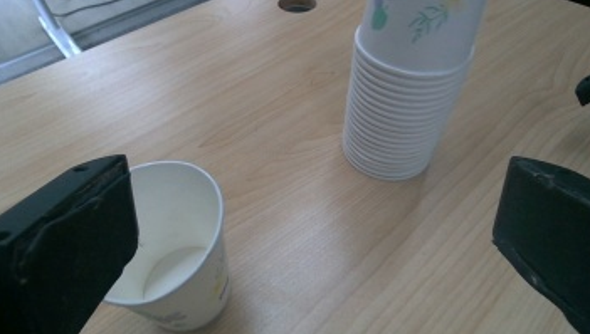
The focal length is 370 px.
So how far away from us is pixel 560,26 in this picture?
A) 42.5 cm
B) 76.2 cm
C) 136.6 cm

A

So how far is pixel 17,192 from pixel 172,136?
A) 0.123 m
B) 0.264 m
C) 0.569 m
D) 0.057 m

A

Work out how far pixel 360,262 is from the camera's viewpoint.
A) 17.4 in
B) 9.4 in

B

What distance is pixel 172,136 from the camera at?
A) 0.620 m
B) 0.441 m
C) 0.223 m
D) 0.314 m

D

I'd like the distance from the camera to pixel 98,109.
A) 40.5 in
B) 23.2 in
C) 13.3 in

C

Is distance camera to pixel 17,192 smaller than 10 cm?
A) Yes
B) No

B

